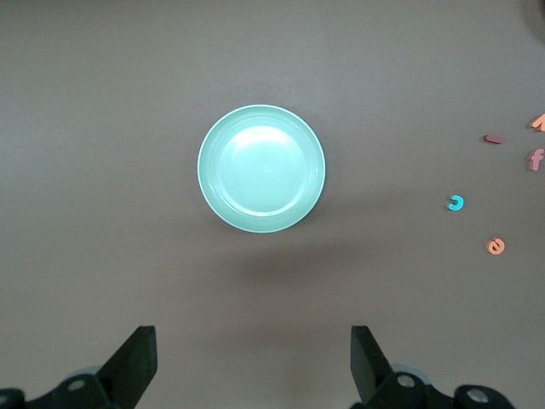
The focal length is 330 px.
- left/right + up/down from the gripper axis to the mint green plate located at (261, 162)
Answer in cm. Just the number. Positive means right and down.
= -1.1, -10.3
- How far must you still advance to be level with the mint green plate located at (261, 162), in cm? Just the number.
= 36.9
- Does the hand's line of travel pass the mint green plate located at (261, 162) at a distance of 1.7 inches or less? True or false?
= false
